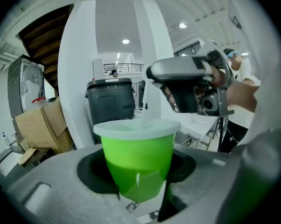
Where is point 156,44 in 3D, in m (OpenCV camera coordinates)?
(0.139, -0.557, 0.436)

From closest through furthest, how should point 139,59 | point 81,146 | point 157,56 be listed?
1. point 157,56
2. point 81,146
3. point 139,59

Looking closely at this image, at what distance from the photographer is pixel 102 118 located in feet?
2.278

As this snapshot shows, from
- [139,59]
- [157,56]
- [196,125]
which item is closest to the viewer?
[157,56]

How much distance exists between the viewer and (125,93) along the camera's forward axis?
77.2 centimetres

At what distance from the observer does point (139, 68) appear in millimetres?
5087

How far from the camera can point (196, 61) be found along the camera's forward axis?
0.070 m

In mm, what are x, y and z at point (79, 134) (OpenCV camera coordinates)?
(-606, 233, 565)

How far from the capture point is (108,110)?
70.5cm

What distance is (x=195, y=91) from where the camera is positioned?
11.8 centimetres

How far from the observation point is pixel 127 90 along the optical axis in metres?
0.779

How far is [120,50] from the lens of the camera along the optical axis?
13.132ft

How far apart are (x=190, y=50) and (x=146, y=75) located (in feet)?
22.327

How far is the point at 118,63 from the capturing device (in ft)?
14.599

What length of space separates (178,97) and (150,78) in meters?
0.063

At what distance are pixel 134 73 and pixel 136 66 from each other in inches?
21.28

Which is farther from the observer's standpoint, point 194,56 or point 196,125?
point 196,125

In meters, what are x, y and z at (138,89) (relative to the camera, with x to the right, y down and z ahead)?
(-0.037, -0.398, 1.225)

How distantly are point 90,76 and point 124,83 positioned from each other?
107.4cm

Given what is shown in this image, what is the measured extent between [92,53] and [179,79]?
242.2 cm

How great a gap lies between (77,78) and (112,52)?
5.194 meters

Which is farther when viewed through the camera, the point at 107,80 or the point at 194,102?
the point at 107,80

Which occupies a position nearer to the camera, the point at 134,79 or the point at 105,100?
the point at 105,100
